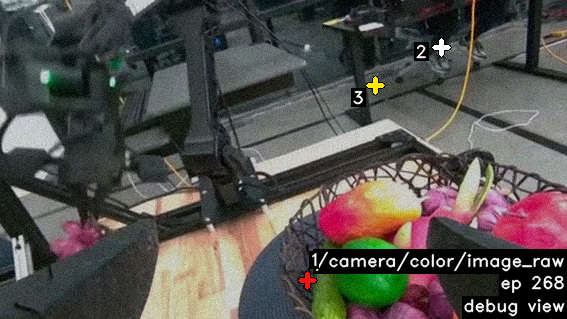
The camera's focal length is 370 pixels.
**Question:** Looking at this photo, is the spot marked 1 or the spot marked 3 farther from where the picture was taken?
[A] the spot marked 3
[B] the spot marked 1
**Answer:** [A]

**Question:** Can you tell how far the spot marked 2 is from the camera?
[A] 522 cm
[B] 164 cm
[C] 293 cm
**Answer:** [C]

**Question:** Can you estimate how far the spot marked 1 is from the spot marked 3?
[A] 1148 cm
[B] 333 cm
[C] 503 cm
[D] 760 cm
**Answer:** [B]

